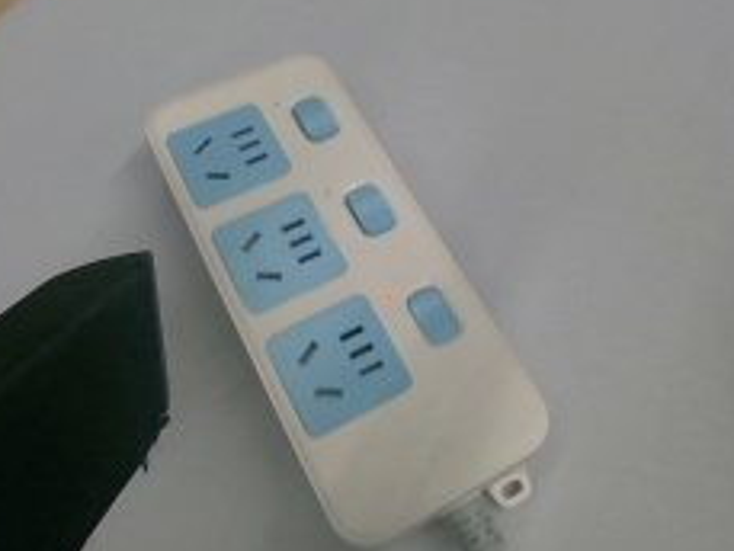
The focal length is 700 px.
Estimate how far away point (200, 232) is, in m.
0.224
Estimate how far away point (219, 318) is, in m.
0.241
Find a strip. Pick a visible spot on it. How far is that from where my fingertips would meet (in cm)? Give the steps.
Where the fingertips would meet: pixel (488, 277), depth: about 11.4 cm
Strip: pixel (341, 296), depth: about 21.8 cm
Ahead = object depth - fingertip depth = 21.8 - 11.4 = 10.4 cm
Right of the fingertips: about -3.7 cm
Down from the fingertips: about 1.3 cm
Distance = sqrt(ahead^2 + right^2 + down^2) = sqrt(10.4^2 + (-3.7)^2 + 1.3^2) = 11.1 cm
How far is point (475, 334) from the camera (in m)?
0.216
